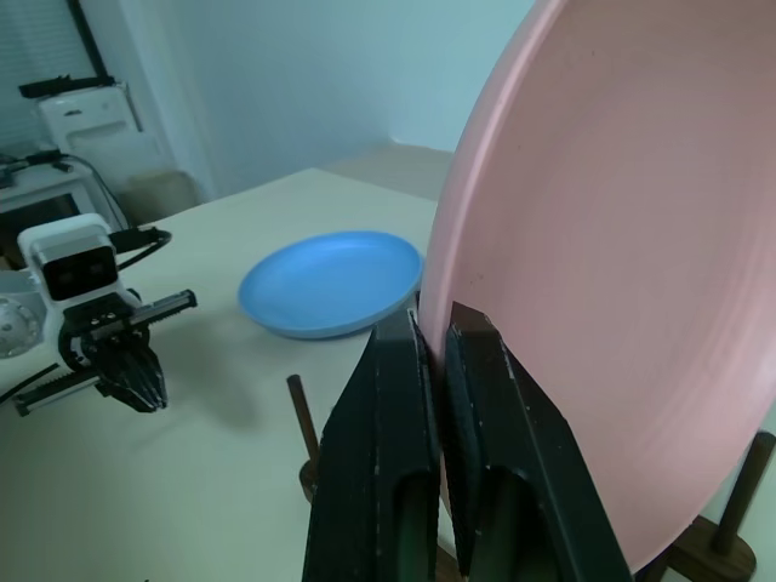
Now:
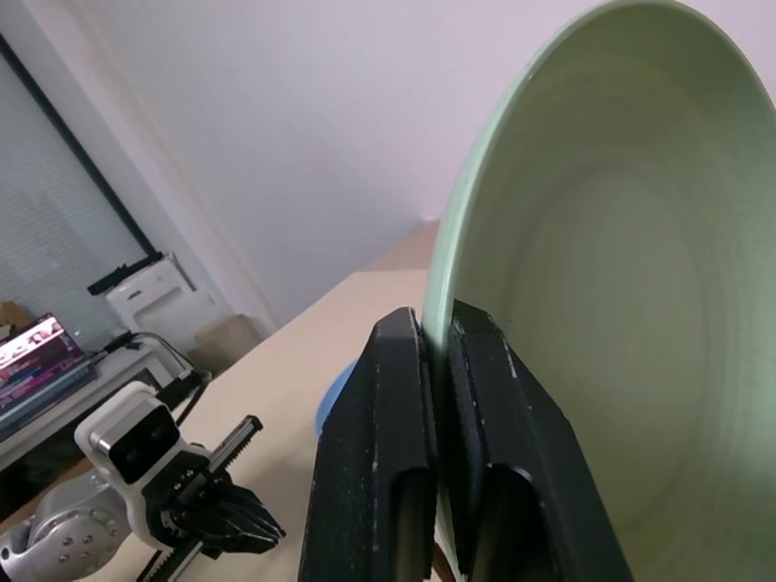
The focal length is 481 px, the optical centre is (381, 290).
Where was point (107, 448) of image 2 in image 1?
[44, 261]
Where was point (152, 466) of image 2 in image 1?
[84, 292]
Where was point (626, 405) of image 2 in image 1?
hidden
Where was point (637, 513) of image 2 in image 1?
hidden
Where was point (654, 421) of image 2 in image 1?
hidden
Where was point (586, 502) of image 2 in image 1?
on the gripper
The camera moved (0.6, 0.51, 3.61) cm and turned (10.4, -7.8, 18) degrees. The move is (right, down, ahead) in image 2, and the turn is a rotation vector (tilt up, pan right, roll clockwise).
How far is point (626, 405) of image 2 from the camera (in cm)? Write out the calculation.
In image 1: hidden, so can't triangulate
Depth by eye ≈ 14.9 cm
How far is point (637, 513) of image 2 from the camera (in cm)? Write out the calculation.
In image 1: hidden, so can't triangulate
Depth by eye ≈ 14.5 cm
